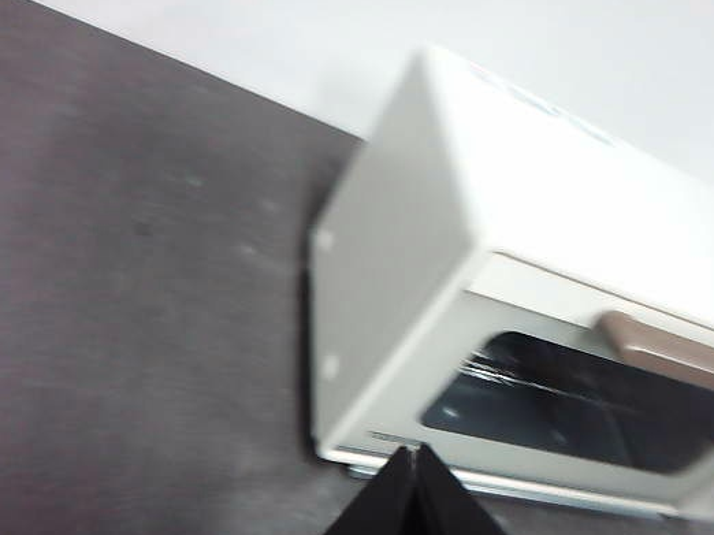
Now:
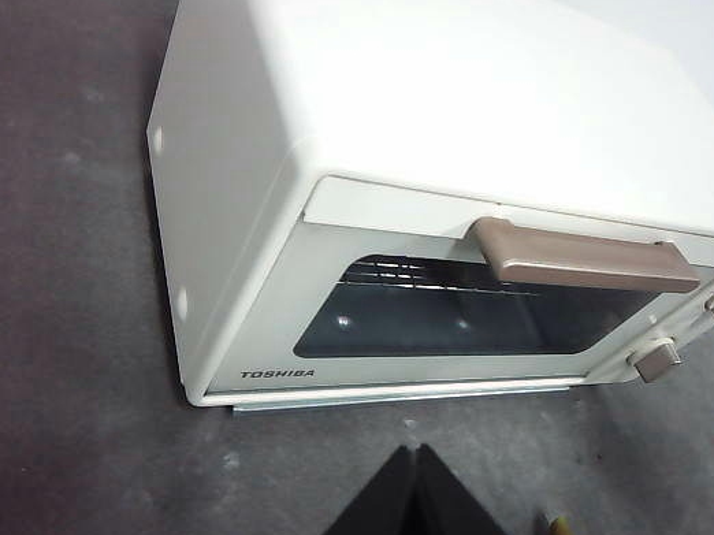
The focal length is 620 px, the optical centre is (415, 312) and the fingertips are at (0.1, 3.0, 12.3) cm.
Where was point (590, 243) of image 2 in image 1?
[704, 349]
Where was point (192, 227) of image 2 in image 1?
[350, 304]
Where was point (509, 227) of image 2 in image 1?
[634, 322]
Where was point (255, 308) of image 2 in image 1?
[403, 367]
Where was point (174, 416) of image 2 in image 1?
[299, 468]
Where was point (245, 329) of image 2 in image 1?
[389, 386]
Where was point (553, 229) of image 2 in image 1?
[671, 331]
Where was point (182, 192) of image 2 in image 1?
[344, 277]
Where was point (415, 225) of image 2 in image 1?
[554, 308]
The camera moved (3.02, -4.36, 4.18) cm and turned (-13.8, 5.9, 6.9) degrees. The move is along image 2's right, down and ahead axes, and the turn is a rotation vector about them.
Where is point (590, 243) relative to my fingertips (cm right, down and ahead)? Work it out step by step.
In image 1: (704, 349)
Lens distortion: small
Corrected for the turn = (704, 349) rotated by (13.8, -5.9, -6.9) degrees = (628, 169)
Shift in y = 169 - 243 = -74 px
Pixels from centre = 169 - 312 = -143 px
Depth = (focal length × move down - pixels from centre × move ahead) / shift = (620 × (-4.36) - (-143) × 4.18) / (-74) = (-2703.2 - (-597.74)) / (-74) = -2105.46 / (-74) = 28.5 cm
Right of the camera = (x - centre x) × depth / focal length = (590 - 415) × 28.5 / 620 = 8.0 cm
Down from the camera = (y - centre y) × depth / focal length = (243 - 312) × 28.5 / 620 = -3.2 cm
From the fingertips = (right, down, depth) - fingertips = (8.0, -3.2, 28.5) - (0.1, 3.0, 12.3) = (7.9, -6.2, 16.2) cm
If I closed now, would that point be between the fingertips? no
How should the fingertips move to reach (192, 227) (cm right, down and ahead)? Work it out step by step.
In image 1: (350, 304)
Lens distortion: small
Corrected for the turn = (350, 304) rotated by (13.8, -5.9, -6.9) degrees = (271, 162)
Shift in x = 271 - 192 = 79 px
Pixels from centre = 271 - 415 = -144 px
Depth = (focal length × move right - pixels from centre × move ahead) / shift = (620 × 3.02 - (-144) × 4.18) / 79 = (1872.4 - (-601.92)) / 79 = 2474.32 / 79 = 31.3 cm
Right of the camera = (x - centre x) × depth / focal length = (192 - 415) × 31.3 / 620 = -11.3 cm
Down from the camera = (y - centre y) × depth / focal length = (227 - 312) × 31.3 / 620 = -4.3 cm
From the fingertips = (right, down, depth) - fingertips = (-11.3, -4.3, 31.3) - (0.1, 3.0, 12.3) = (-11.4, -7.3, 19.0) cm
If I closed now, would that point be between the fingertips? no
